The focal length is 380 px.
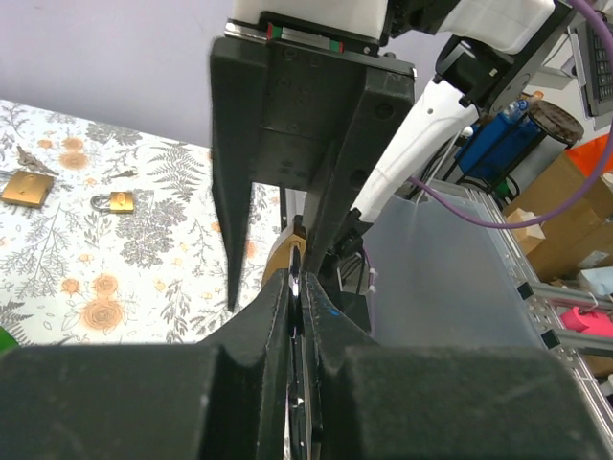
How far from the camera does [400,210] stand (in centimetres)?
81.3

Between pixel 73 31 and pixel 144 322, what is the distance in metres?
0.476

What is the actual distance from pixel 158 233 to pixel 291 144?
427 mm

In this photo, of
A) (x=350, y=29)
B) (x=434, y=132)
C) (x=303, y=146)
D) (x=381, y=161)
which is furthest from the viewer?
(x=381, y=161)

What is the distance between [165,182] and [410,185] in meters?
0.527

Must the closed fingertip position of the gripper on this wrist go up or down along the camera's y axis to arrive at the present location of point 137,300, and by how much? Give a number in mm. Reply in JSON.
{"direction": "down", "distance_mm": 68}

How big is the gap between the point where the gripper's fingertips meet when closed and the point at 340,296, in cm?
44.9

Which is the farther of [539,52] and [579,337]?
[579,337]

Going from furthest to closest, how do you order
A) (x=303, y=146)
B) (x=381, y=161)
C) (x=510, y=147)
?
1. (x=510, y=147)
2. (x=381, y=161)
3. (x=303, y=146)

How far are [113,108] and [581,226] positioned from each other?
2.069m

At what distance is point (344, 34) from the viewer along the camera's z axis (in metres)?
0.145

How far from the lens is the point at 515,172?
2.512 metres

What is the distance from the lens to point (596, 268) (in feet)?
6.148

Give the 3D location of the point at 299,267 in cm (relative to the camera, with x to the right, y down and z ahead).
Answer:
(0.0, 1.3, 14.4)

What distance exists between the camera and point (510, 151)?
246.0 cm

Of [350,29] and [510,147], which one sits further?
[510,147]

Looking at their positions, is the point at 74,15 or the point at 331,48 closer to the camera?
the point at 331,48

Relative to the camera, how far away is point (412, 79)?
0.478ft

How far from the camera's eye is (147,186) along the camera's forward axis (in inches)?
23.95

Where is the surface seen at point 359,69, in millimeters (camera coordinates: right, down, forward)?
(23, -63, 144)

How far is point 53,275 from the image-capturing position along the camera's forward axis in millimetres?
463

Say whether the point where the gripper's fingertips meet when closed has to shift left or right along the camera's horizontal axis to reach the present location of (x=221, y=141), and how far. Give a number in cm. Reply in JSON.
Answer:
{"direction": "left", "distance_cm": 3.0}

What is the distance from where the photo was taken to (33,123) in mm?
611

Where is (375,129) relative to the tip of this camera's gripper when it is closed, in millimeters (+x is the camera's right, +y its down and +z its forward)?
(33, -60, 3)

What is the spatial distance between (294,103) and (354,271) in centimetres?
50.1

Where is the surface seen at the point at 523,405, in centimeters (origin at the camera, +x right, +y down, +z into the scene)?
(1.9, 1.4, 3.1)

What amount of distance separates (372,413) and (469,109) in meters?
0.456
